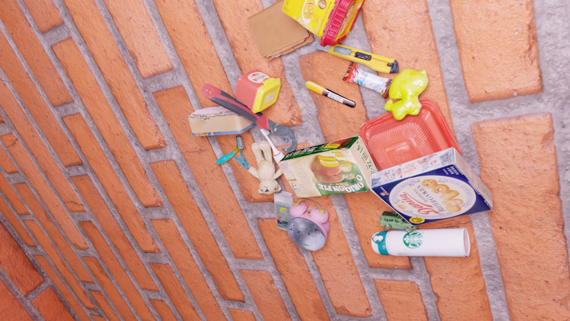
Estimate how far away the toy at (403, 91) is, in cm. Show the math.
Endpoints: (413, 69), (399, 120)
True span: about 10.5 cm
Apparent span = sqrt((413 - 399)^2 + (120 - 69)^2) = 53 px
Focal length: about 410 px
Depth = focal length * true span / apparent span = 410 * 10.5 / 53 = 81.2 cm
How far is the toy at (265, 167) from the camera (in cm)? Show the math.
Endpoints: (253, 143), (276, 192)
True span: about 14.6 cm
Apparent span = sqrt((276 - 253)^2 + (192 - 143)^2) = 54 px
Depth = focal length * true span / apparent span = 410 * 14.6 / 54 = 110.9 cm
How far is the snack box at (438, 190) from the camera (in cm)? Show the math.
Endpoints: (371, 176), (491, 208)
True span: about 25.7 cm
Apparent span = sqrt((491 - 371)^2 + (208 - 176)^2) = 124 px
Depth = focal length * true span / apparent span = 410 * 25.7 / 124 = 85.0 cm
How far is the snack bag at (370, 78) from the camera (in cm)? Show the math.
Endpoints: (347, 70), (389, 88)
True span: about 9.7 cm
Apparent span = sqrt((389 - 347)^2 + (88 - 70)^2) = 46 px
Depth = focal length * true span / apparent span = 410 * 9.7 / 46 = 86.5 cm
